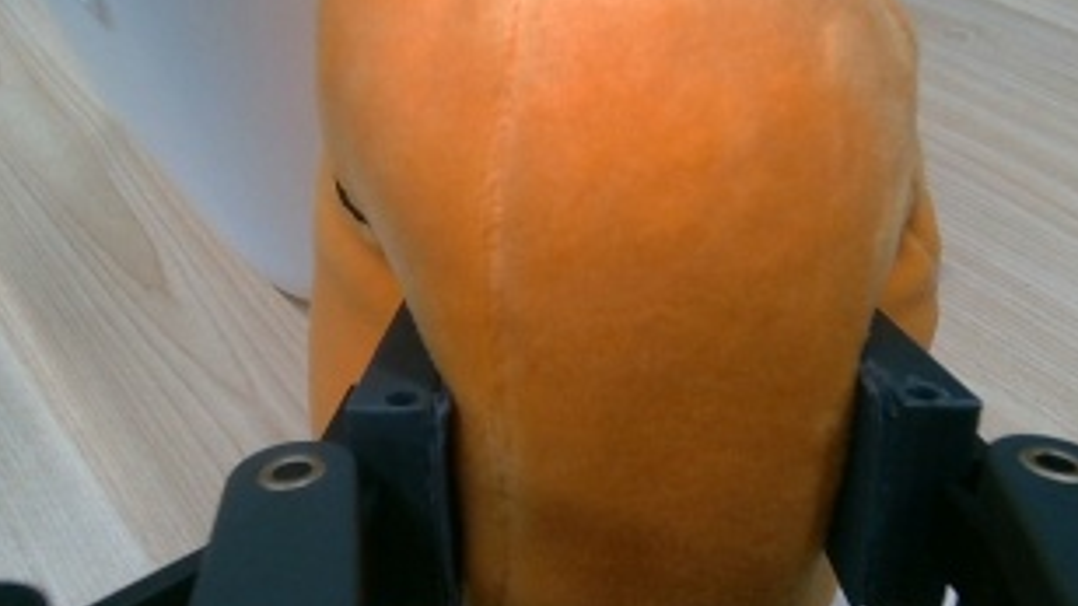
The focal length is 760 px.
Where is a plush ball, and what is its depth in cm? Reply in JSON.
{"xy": [621, 264], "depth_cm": 6.6}
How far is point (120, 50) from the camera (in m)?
0.161
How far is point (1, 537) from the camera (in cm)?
17.3
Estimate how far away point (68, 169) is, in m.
0.257
